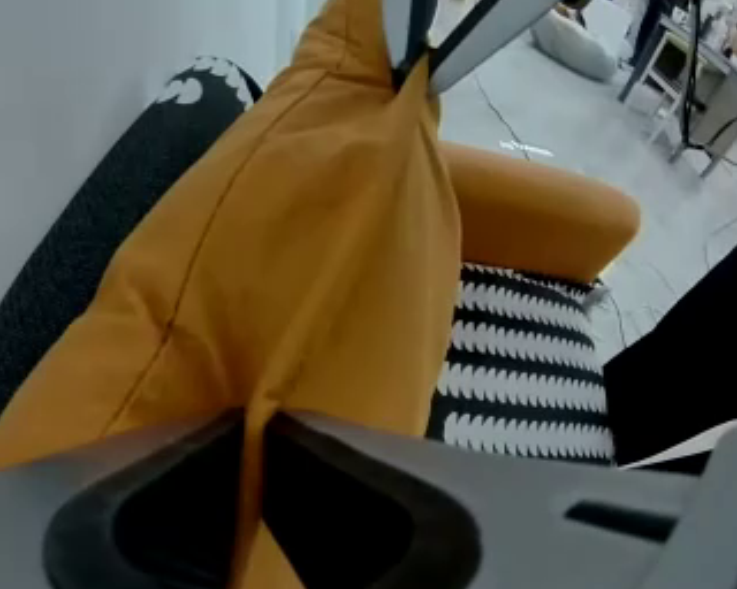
### Which one is more distant from the lens: point <56, 143> or point <120, 44>?
Point <120, 44>.

### From the camera's viewpoint, is point <475, 100> closer in than point <185, 33>? Write 1 for yes and 0 for no.
0

### How far away does point <56, 185> sit from the point where this was shot in inches? No need to be exact.
Roughly 6 inches.

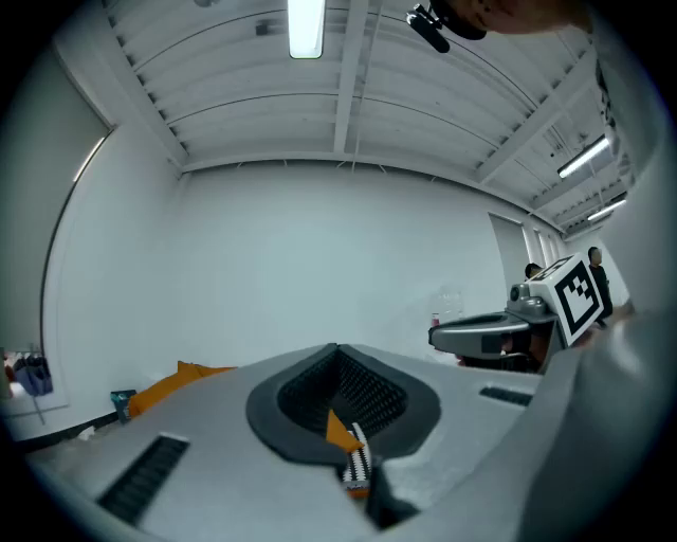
### From the camera's viewpoint, is point <345, 336> closer in than point <439, 148>? Write 1 for yes and 0 for no.
1

### How far away does point <351, 268> sit from the point where this was shot in inches? No need to be exact.
Roughly 54 inches.

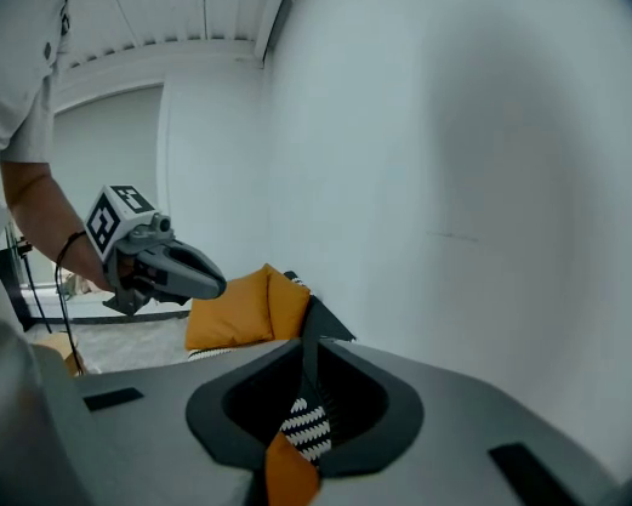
### From the camera's viewpoint, is point <266, 84> closer in than point <374, 168>? Write 1 for yes and 0 for no.
0

### How far away does point <216, 261> sit from the point where this was shot in inches? No need to be exact.
Roughly 69 inches.

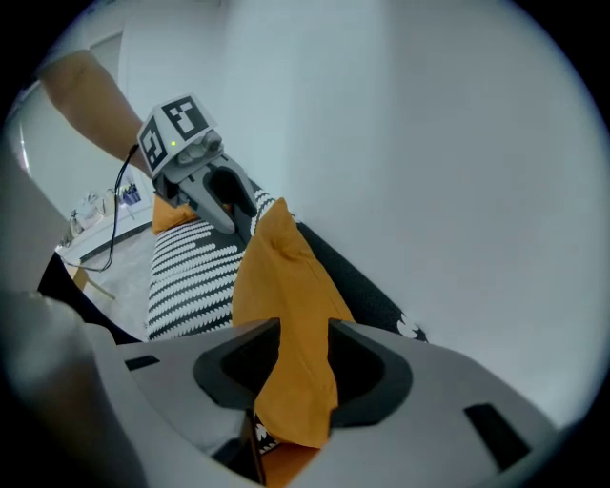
### From the camera's viewpoint, is point <337, 161> closer in than point <437, 267>? Write 1 for yes and 0 for no.
0

### How far away does point <298, 114> sit from the point where this was shot in inches? No need to be exact.
Roughly 13 inches.

